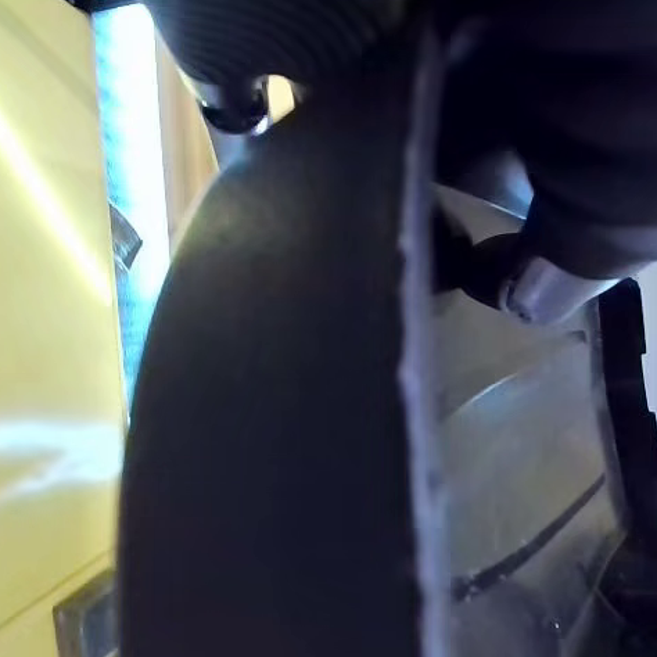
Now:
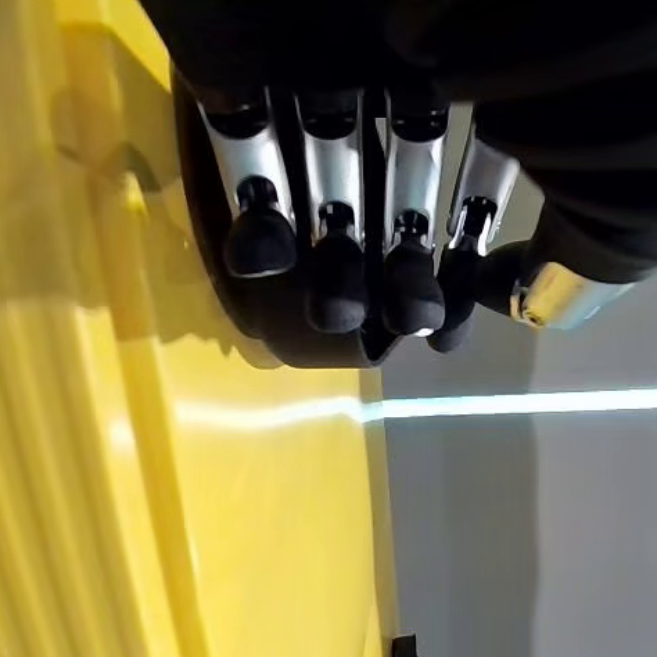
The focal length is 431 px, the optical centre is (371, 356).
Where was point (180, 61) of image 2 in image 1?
on the gripper
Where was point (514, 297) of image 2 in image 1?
on the gripper
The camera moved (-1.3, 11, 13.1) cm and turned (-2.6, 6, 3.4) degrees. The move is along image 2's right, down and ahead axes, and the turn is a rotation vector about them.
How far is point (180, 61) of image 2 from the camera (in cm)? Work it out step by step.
Same point in image 1: it moves with the camera, so can't triangulate
Depth by eye ≈ 7.3 cm
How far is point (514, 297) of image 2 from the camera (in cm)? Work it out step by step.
Same point in image 1: it moves with the camera, so can't triangulate
Depth by eye ≈ 10.5 cm
